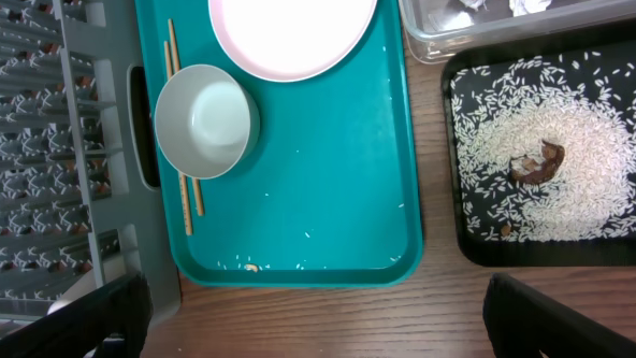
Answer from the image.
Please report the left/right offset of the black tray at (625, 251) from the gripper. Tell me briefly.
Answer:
Something like 10.3 inches to the right.
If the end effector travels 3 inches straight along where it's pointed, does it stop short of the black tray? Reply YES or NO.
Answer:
YES
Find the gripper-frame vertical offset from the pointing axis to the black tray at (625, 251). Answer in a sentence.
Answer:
Shift 4.7 inches down.
